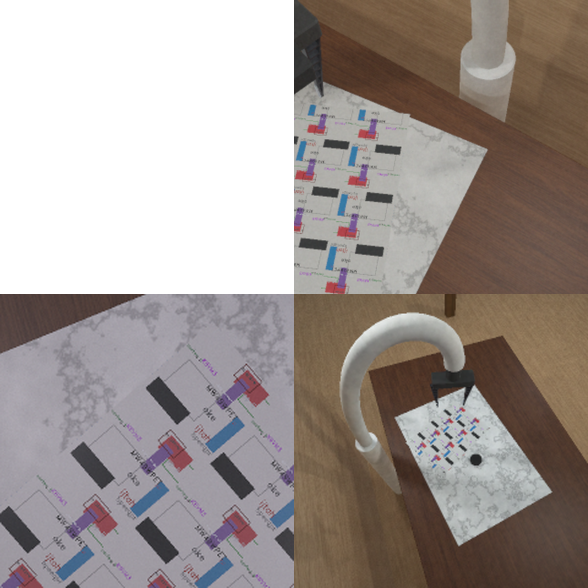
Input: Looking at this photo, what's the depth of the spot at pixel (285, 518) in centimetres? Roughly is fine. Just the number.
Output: 35
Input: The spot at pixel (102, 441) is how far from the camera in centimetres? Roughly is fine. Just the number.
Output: 36
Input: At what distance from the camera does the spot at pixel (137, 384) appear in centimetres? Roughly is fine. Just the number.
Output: 36
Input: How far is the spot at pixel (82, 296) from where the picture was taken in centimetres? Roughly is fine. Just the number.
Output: 37
